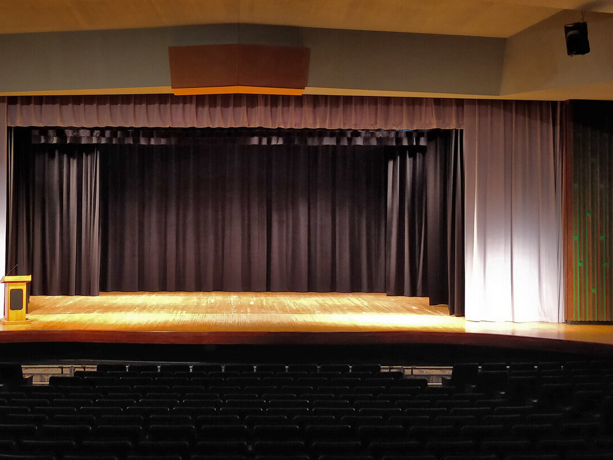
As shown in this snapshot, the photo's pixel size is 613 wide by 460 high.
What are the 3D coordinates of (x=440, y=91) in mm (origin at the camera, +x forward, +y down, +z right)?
(12325, -2207, 2115)

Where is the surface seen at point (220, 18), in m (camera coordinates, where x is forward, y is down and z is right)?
(10.97, -3.08, -1.26)

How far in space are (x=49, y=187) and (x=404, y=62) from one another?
28.5 feet

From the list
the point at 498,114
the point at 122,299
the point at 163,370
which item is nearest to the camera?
the point at 163,370

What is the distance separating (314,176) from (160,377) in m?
11.1

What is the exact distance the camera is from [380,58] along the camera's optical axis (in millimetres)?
11962

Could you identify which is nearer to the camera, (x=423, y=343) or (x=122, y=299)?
(x=423, y=343)

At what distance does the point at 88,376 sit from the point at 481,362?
5.56 m

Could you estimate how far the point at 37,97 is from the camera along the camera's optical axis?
12389mm

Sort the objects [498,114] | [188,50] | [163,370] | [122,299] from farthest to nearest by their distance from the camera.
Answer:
[122,299], [498,114], [188,50], [163,370]

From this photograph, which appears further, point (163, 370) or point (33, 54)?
point (33, 54)

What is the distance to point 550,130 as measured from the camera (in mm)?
13238

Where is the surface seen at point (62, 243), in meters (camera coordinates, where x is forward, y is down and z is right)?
(16.67, 0.30, -5.42)

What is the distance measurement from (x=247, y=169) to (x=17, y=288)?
287 inches

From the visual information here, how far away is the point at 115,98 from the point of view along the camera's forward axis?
40.7ft

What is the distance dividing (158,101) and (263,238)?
6.19m

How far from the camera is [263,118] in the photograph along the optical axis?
12.6 metres

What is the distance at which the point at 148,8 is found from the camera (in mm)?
10291

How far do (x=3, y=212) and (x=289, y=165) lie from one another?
732cm

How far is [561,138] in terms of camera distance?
43.2ft

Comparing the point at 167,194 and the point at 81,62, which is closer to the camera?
the point at 81,62

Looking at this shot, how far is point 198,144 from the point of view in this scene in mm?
17112

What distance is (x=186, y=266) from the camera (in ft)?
58.4
